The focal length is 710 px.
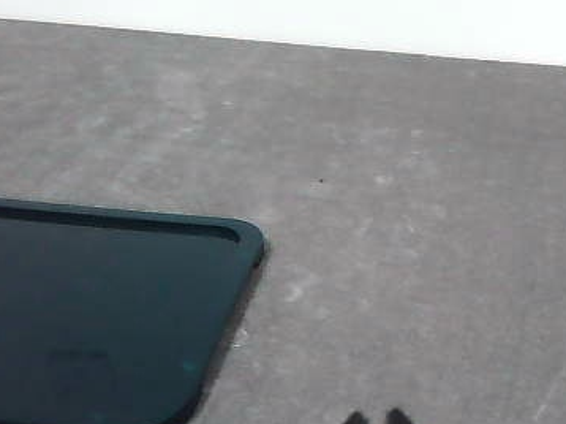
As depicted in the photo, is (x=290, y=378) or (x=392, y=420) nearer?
(x=392, y=420)

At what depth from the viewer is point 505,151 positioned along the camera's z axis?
504 millimetres

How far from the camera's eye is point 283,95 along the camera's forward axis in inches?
23.62

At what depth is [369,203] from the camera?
0.436 m

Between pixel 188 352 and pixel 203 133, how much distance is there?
9.74 inches

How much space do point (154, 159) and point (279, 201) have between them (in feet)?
0.334

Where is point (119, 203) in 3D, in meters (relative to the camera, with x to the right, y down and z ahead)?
(-0.095, -0.005, 0.438)

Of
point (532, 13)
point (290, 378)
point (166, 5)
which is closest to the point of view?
point (290, 378)

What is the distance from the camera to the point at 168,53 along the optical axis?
0.692 metres

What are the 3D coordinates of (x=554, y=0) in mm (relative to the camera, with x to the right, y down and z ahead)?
(248, -194, 645)

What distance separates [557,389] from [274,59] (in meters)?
0.465

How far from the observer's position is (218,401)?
29.1 cm

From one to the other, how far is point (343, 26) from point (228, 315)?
443 millimetres

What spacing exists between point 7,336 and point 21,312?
0.057ft

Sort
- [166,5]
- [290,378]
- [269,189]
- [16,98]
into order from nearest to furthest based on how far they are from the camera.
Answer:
[290,378] < [269,189] < [16,98] < [166,5]

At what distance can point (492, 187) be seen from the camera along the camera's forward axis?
17.86 inches

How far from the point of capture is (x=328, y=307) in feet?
1.126

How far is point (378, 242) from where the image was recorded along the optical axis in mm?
396

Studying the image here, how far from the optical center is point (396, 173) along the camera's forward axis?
0.473 metres

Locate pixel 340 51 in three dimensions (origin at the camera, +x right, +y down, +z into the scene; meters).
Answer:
(0.057, -0.157, 0.708)

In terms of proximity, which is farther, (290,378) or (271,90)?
(271,90)

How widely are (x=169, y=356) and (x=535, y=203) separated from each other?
24.9cm

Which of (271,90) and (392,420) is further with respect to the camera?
(271,90)
